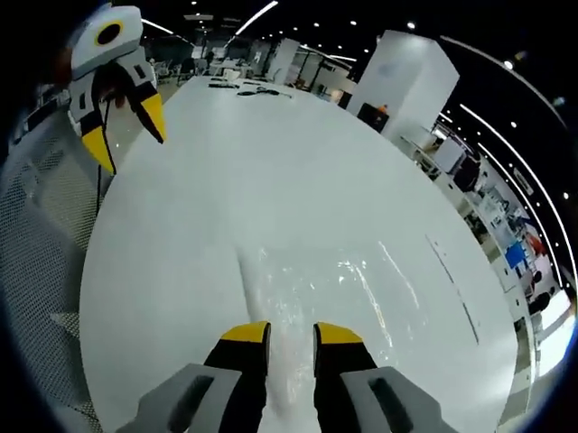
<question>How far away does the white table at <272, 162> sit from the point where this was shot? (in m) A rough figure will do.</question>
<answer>0.33 m</answer>
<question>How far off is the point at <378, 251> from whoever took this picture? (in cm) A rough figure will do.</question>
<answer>27 cm</answer>
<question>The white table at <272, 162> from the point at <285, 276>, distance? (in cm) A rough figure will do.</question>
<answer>22 cm</answer>
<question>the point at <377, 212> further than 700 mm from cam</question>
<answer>No</answer>
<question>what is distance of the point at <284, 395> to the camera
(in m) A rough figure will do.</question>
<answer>0.12 m</answer>
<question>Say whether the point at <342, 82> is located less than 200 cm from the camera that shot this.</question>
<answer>No</answer>
